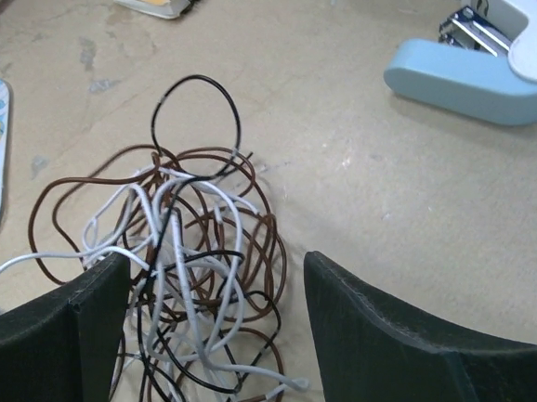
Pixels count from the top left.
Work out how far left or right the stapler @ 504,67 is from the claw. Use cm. right 10.9
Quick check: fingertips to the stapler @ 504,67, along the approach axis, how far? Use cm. 5.8
